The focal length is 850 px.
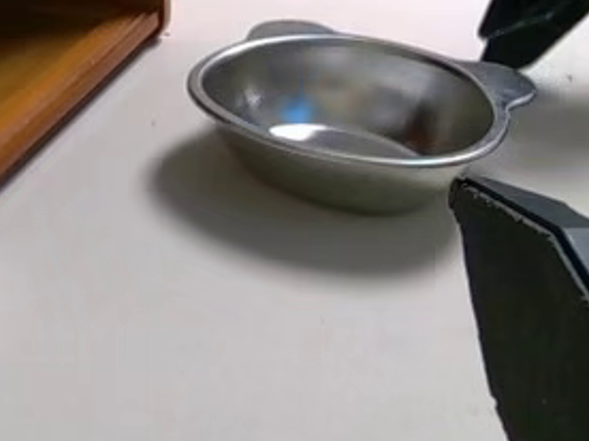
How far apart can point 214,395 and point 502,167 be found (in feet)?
0.64

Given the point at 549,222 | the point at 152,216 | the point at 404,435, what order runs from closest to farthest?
the point at 549,222 → the point at 404,435 → the point at 152,216

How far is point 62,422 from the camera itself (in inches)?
9.97

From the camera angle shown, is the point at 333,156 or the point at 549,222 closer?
the point at 549,222

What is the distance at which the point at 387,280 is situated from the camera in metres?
0.33

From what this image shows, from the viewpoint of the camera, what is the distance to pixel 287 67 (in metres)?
0.42

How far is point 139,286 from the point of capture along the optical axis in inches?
12.38

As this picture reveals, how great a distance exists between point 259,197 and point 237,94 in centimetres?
5.8

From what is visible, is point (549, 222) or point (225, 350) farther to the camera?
point (225, 350)

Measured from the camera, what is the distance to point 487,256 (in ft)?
0.35

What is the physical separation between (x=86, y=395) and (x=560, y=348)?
0.667 feet

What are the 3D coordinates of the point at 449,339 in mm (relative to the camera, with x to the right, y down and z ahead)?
(51, 40, 300)

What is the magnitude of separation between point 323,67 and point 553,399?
0.34 metres

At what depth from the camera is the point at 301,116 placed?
0.42 m

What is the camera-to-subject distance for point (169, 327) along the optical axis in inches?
11.63

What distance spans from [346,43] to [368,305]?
0.521 feet

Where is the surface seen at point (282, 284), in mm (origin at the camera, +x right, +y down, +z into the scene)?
(-5, 24, 321)

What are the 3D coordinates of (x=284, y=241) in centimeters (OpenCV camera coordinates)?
(-0.4, 0.8, 34.5)

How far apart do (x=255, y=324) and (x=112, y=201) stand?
103 millimetres

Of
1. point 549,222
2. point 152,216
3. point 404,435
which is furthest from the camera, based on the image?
point 152,216

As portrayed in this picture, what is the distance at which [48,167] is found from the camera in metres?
0.39

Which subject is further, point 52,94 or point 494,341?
point 52,94

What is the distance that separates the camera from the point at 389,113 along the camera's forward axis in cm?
41.7
